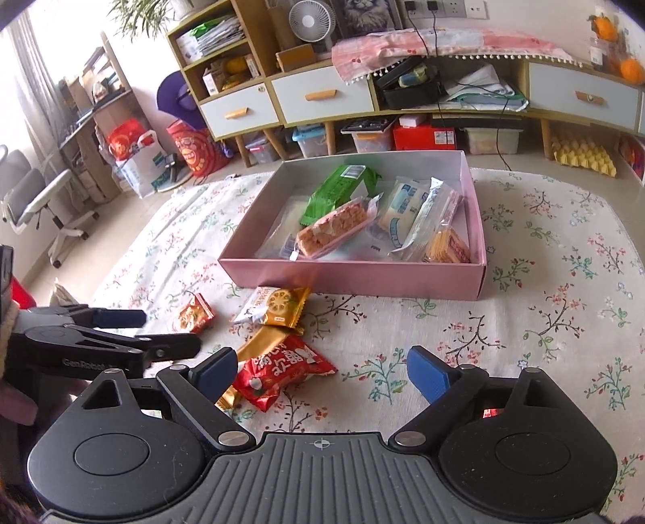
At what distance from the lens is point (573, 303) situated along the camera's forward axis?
0.202m

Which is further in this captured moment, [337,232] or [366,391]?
[337,232]

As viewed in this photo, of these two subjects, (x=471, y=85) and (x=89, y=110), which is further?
(x=89, y=110)

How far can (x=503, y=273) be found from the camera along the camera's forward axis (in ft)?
0.817

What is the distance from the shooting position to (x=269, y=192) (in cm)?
38.1

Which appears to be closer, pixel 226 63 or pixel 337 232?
pixel 337 232

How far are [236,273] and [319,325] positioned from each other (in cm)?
10.6

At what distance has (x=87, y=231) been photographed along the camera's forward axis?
1760 millimetres

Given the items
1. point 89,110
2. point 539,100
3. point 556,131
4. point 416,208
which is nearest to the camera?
point 416,208

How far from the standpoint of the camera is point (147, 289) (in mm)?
384

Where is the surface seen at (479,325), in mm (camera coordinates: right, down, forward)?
(130, 40, 225)

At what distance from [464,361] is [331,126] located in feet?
3.635

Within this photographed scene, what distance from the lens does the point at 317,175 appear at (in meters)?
0.413

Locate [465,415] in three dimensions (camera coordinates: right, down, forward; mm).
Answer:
(38, 36, 68)

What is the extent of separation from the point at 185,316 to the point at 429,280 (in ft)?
0.827

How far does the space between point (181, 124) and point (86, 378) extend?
1.554 metres

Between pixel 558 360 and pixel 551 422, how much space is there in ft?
0.616

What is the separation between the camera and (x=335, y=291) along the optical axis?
28.7cm

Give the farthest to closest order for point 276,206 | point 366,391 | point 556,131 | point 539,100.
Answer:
1. point 556,131
2. point 539,100
3. point 276,206
4. point 366,391

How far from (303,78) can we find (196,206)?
0.736m

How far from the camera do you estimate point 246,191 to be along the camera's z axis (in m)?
0.477

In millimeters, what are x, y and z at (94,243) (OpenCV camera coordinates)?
(-1495, -228, 1550)

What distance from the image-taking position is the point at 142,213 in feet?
5.044
